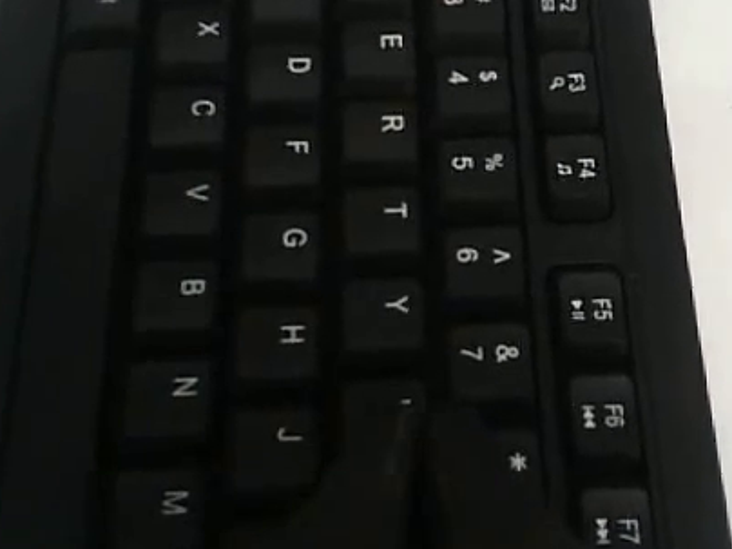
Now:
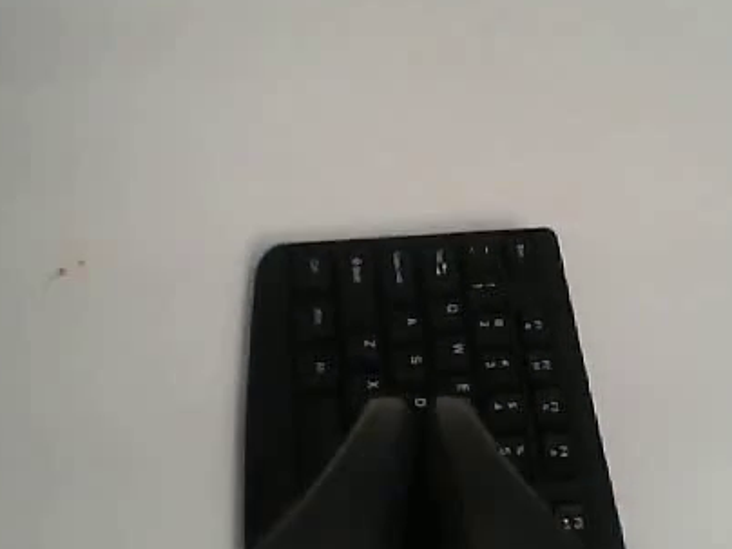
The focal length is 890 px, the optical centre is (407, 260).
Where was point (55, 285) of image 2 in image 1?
out of view
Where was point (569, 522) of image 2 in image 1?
[585, 307]
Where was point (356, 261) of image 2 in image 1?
out of view
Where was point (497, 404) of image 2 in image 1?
[456, 75]
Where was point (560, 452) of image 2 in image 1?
[580, 168]
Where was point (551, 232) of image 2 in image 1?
out of view
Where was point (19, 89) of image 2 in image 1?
out of view
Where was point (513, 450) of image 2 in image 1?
[480, 163]
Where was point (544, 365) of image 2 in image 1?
[564, 2]
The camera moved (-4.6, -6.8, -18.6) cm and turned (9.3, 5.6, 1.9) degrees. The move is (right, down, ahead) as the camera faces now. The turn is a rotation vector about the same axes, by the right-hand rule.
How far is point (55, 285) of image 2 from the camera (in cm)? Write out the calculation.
Same point in image 1: out of view, so can't triangulate
Estimated depth ≈ 40.1 cm
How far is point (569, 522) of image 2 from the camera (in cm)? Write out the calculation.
Same point in image 1: (585, 307)
Lens distortion: small
Corrected for the turn = (585, 307) rotated by (-9.3, -5.6, -1.9) degrees = (503, 448)
Parallax in y = 448 - 522 = -74 px
Pixels from centre = 448 - 260 = 188 px
Depth = (focal length · move down - pixels from centre · move ahead) / parallax = (890 · (-6.8) - 188 · (-18.6)) / (-74) = (-6052 - (-3496.8)) / (-74) = -2555.2 / (-74) = 34.5 cm
